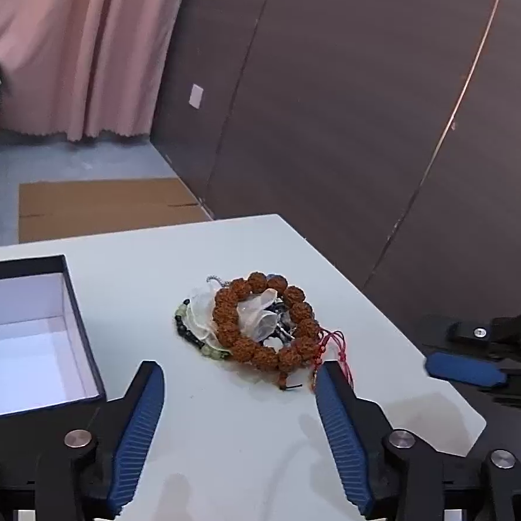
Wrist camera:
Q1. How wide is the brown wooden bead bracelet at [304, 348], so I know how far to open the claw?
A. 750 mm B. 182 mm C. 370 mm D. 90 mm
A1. D. 90 mm

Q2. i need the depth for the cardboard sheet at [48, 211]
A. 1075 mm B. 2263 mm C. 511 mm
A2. A. 1075 mm

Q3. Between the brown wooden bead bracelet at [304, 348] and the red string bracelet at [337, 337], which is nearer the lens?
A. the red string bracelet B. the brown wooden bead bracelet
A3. B. the brown wooden bead bracelet

